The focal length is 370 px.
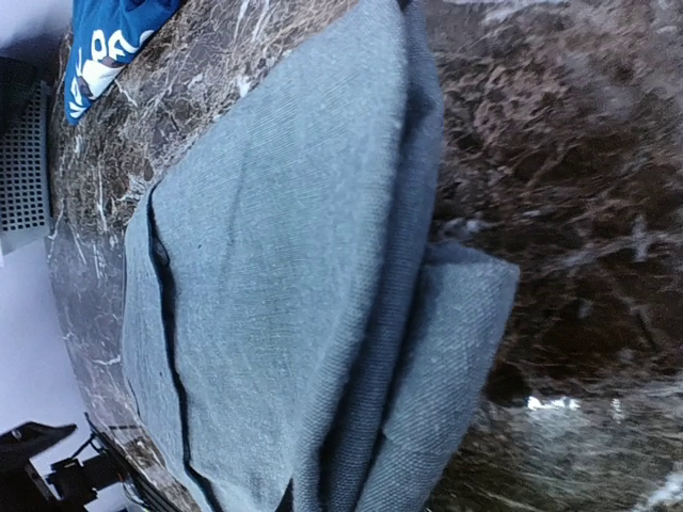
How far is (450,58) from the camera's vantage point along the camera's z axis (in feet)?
0.331

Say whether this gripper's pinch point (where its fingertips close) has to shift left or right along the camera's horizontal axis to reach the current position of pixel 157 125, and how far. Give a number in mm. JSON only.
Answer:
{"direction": "left", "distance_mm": 117}

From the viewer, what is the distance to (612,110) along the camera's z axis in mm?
75

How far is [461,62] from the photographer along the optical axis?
99mm

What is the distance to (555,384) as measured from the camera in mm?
97

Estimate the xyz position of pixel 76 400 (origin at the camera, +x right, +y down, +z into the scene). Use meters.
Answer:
(-0.582, 0.327, 0.647)

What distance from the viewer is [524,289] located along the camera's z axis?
0.330 ft

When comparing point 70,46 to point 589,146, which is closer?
point 589,146

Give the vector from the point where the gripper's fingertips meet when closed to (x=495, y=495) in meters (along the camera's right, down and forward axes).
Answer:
(0.064, 0.042, 0.020)

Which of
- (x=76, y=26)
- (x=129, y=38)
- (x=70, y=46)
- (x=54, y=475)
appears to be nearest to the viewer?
(x=129, y=38)

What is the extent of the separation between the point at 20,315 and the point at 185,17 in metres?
0.730

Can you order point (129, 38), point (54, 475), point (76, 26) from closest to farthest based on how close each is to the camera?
point (129, 38)
point (76, 26)
point (54, 475)

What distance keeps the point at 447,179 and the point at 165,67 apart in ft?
0.652

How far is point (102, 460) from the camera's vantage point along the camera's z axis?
1.625 feet

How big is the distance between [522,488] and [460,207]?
0.353 feet

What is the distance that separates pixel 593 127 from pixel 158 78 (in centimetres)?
24.5

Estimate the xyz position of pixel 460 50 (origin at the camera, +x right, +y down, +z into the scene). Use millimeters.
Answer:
(41, -65, 98)

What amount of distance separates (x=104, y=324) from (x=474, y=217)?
41.4 cm

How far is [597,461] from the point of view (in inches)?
3.48

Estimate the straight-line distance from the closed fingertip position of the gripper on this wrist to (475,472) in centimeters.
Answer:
6.8

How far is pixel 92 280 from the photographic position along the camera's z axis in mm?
364

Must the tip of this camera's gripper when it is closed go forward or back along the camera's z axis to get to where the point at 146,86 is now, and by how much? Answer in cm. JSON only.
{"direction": "forward", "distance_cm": 12.6}

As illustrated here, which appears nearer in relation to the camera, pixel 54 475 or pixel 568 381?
pixel 568 381

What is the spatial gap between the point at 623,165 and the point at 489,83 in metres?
0.047

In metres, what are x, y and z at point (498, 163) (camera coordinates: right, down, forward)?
(0.050, -0.028, 0.099)

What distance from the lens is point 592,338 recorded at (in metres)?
0.088

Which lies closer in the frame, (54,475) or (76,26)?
(76,26)
